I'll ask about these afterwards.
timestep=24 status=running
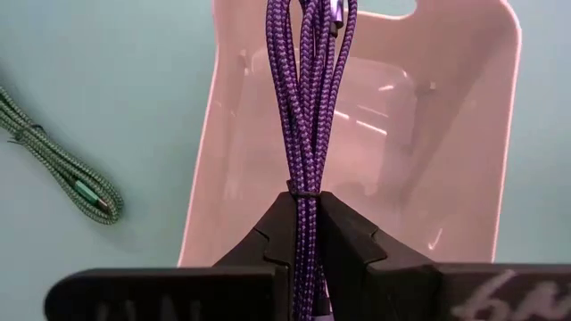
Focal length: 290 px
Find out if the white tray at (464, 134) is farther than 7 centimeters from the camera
yes
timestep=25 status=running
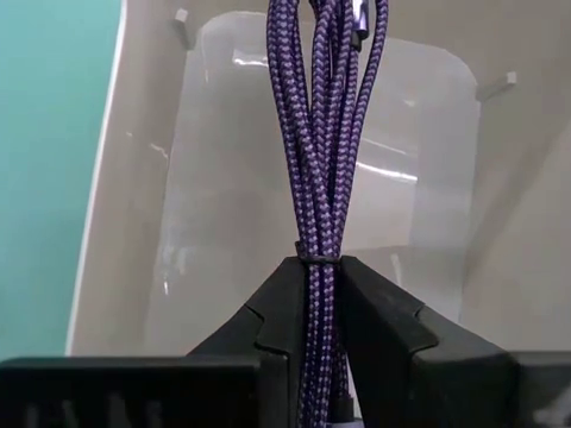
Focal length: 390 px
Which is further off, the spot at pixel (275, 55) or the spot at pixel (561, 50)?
The spot at pixel (561, 50) is deeper.
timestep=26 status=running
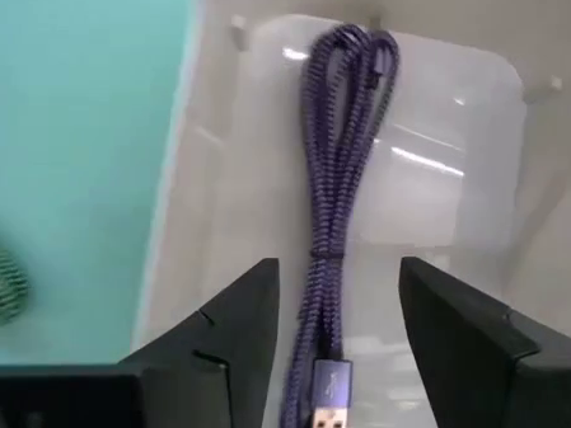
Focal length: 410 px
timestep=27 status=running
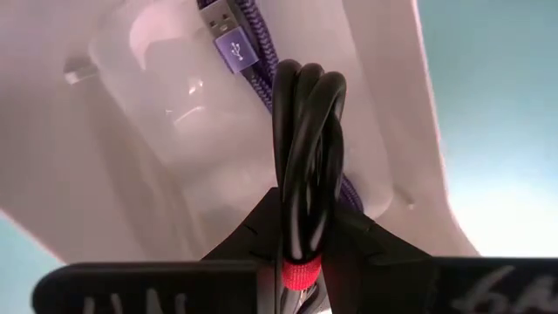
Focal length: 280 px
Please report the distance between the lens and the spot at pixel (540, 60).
It's about 16.2 centimeters away.
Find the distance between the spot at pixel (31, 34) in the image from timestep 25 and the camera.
The spot at pixel (31, 34) in the image from timestep 25 sits about 14.6 centimeters away.
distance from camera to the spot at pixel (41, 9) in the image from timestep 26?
Roughly 17.0 centimeters.
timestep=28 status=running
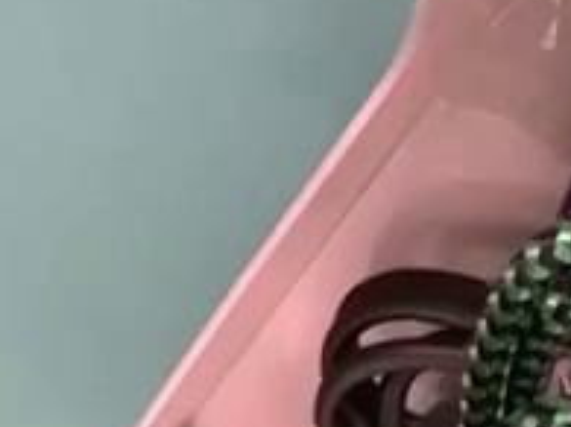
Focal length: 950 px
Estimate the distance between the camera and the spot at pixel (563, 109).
The camera is 16.2 centimeters from the spot at pixel (563, 109).
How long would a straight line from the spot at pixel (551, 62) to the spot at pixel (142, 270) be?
About 10.0 centimeters apart.
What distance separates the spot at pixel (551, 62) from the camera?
I'd estimate 15.8 centimeters.
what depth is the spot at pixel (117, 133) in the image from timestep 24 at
Roughly 20.2 centimeters.
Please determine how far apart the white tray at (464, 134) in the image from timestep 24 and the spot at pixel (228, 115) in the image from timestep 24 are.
About 13.8 centimeters, straight-line.
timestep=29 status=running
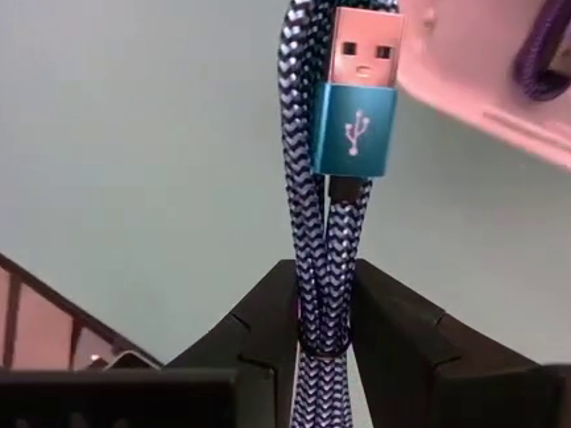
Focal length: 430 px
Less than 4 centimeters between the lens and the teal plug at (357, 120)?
no
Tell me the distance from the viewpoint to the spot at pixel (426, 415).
Depth: 6.0 centimeters.
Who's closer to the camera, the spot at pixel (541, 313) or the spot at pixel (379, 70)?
The spot at pixel (379, 70) is the nearer one.
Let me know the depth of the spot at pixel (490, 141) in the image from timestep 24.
About 13.0 centimeters from the camera.
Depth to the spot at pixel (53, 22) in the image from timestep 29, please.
Around 26.8 centimeters.
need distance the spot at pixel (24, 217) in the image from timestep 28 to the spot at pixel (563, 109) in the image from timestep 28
Roughly 11.9 centimeters.
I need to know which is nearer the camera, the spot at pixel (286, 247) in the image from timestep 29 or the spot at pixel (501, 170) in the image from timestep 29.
The spot at pixel (501, 170) in the image from timestep 29.
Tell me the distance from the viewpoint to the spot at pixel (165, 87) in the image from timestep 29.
It's roughly 25.1 centimeters from the lens.
